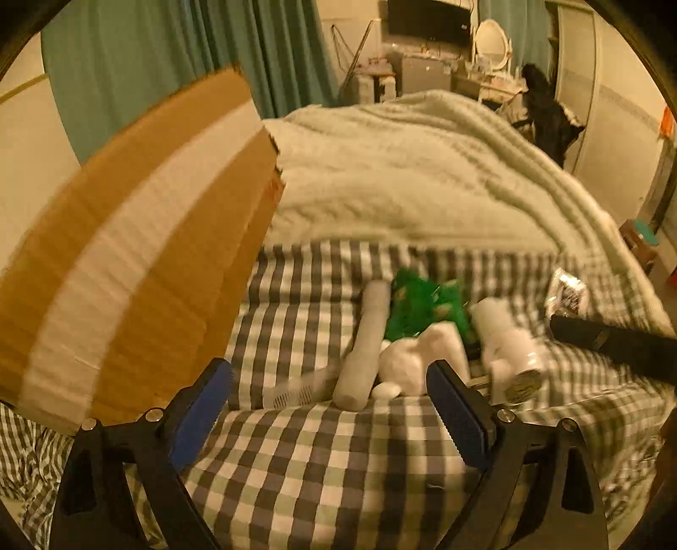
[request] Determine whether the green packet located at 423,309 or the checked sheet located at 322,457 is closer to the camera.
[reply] The checked sheet
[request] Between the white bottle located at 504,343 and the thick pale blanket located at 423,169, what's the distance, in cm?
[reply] 28.7 cm
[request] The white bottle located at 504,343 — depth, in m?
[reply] 0.142 m
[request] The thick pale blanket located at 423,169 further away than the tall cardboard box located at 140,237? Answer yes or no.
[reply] Yes
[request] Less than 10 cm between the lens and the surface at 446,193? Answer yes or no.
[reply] No
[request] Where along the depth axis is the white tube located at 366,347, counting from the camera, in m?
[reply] 0.180 m
